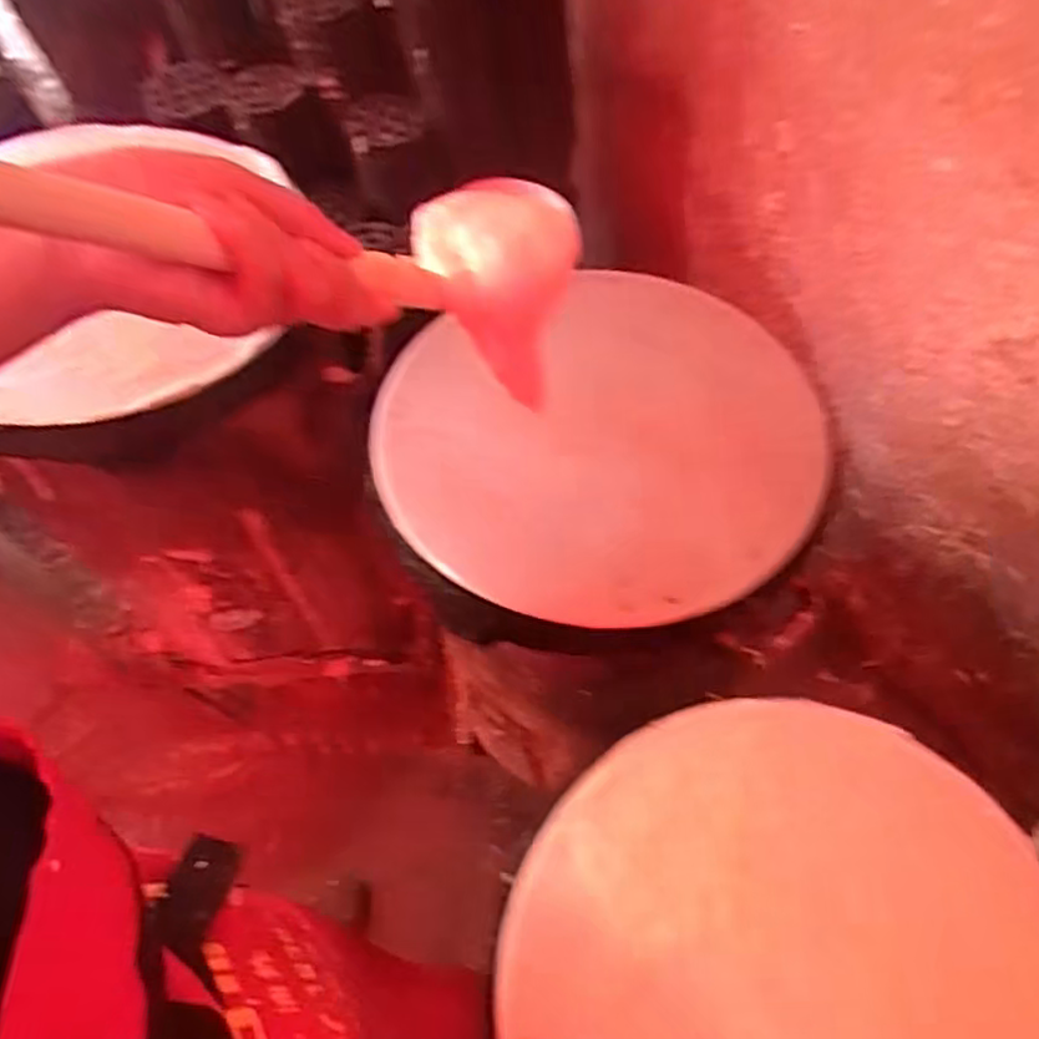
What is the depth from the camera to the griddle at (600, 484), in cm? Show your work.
Edge pixels: (368, 459), (835, 459)
Real span across the view ~ 39.5 cm
Apparent span = 835 - 368 = 467 px
Focal length ~ 800 px
Distance from the camera = focal length * real span / apparent span = 800 * 39.5 / 467 = 67.7 cm
